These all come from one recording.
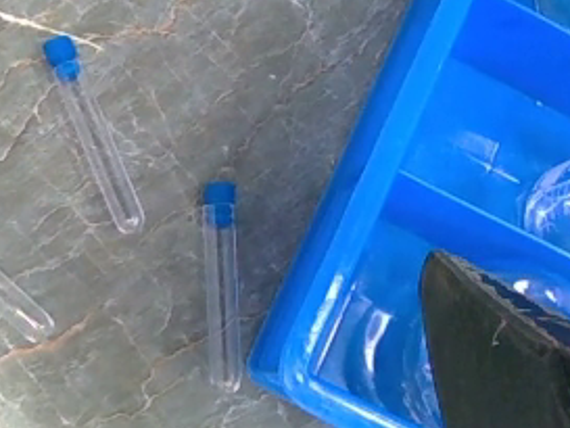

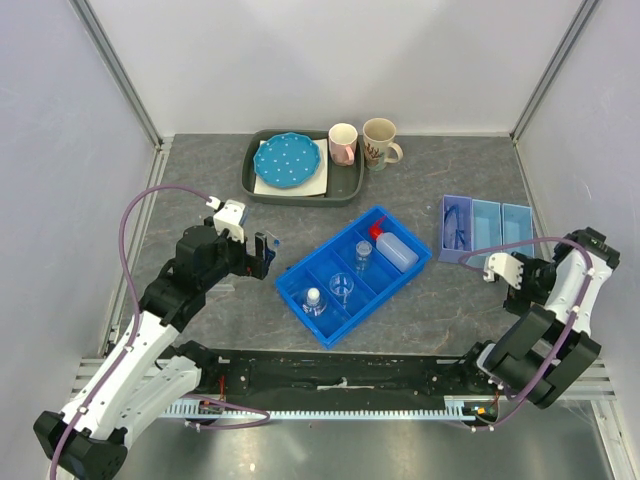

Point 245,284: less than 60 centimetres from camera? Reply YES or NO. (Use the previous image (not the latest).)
YES

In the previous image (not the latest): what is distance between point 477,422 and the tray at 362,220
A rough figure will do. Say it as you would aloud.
fourteen centimetres

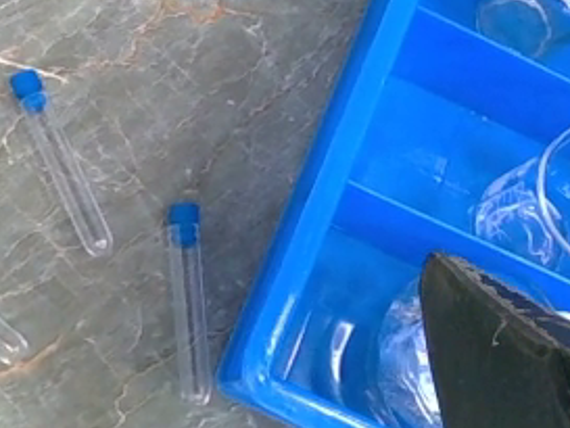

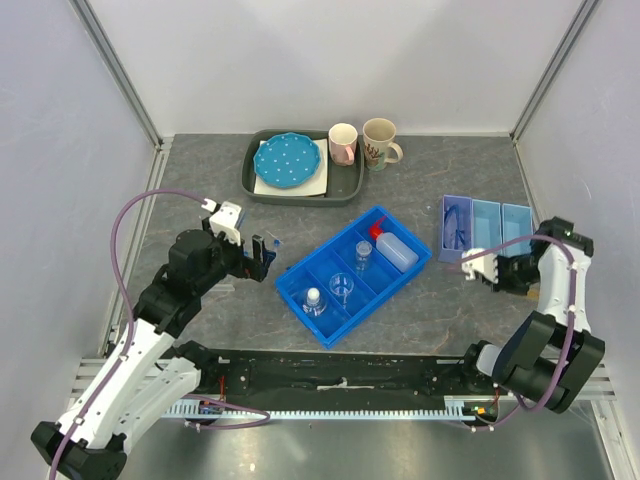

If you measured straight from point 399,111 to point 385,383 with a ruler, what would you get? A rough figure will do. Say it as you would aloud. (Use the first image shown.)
twelve centimetres

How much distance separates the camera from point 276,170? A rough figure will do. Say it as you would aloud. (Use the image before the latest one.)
thirty-seven centimetres

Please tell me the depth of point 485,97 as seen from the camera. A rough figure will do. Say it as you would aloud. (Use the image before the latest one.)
thirty-eight centimetres

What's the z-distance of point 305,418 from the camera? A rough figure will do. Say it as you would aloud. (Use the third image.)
twenty-seven centimetres

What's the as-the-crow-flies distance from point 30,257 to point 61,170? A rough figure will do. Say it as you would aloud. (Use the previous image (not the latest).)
four centimetres

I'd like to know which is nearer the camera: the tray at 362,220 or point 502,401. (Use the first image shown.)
point 502,401

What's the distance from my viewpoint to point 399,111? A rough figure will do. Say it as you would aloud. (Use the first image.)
twenty-eight centimetres

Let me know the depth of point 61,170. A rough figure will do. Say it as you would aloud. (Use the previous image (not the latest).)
thirty-five centimetres

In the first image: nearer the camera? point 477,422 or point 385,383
point 477,422

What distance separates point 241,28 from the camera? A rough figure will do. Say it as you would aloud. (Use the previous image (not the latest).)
thirty-nine centimetres

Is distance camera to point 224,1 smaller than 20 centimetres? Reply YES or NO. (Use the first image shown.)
NO

